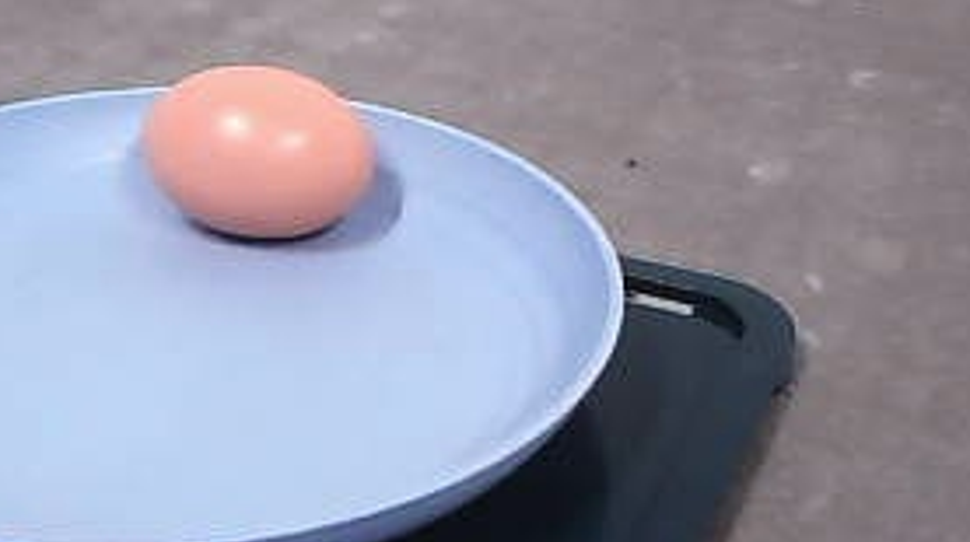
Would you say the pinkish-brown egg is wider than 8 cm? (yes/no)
No
